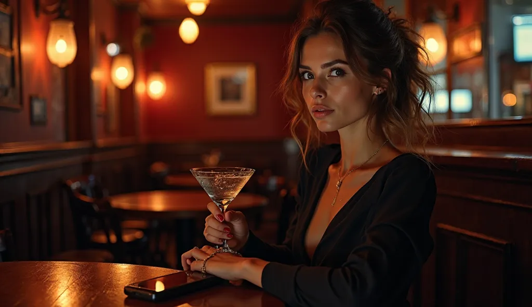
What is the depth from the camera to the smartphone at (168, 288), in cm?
123.5
